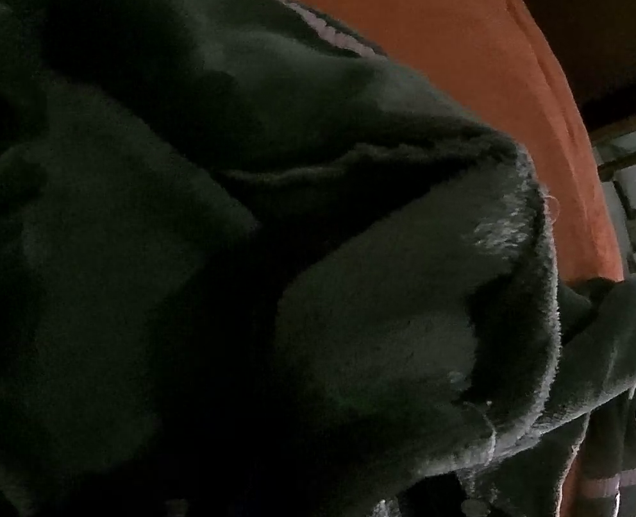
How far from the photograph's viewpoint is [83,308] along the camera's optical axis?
0.270 feet

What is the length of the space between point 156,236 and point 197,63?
4.9 centimetres

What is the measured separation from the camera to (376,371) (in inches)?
3.07

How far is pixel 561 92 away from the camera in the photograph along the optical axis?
306 mm

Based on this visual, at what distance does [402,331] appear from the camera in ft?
0.262

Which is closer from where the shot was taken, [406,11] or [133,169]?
[133,169]

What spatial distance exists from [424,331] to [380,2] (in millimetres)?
202

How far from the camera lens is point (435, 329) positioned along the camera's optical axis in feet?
0.265

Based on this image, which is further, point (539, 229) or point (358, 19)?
point (358, 19)

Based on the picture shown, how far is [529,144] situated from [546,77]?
0.132 metres

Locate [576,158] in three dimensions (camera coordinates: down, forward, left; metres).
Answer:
(-0.099, 0.286, -0.225)

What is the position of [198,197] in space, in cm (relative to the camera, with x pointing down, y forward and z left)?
(-1.6, 9.8, 3.1)

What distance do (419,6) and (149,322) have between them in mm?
243

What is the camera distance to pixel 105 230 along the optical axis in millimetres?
87

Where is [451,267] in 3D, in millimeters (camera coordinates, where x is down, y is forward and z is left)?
(1, 82, -29)

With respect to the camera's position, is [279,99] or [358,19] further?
[358,19]

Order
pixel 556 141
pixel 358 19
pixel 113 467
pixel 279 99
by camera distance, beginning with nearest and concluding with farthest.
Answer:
pixel 113 467 < pixel 279 99 < pixel 358 19 < pixel 556 141

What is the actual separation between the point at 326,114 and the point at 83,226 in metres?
0.068

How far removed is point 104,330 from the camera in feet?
0.274

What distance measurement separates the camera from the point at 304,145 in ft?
0.335

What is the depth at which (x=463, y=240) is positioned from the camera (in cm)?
8.1

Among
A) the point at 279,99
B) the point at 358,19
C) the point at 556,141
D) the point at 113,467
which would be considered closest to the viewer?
the point at 113,467

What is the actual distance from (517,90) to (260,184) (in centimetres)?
24.6
